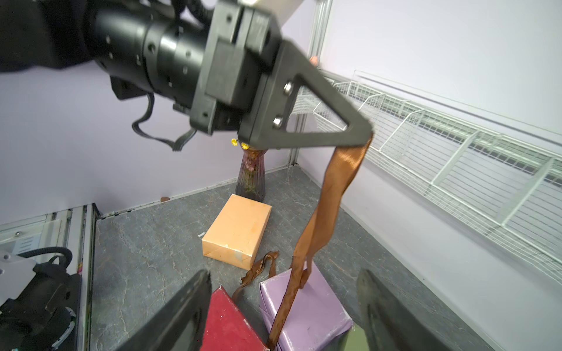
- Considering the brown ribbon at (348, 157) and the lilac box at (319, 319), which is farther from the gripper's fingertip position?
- the lilac box
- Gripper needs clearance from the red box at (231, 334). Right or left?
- right
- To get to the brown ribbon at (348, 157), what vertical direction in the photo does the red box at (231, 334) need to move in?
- up
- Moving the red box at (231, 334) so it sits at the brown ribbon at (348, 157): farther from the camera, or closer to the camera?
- closer
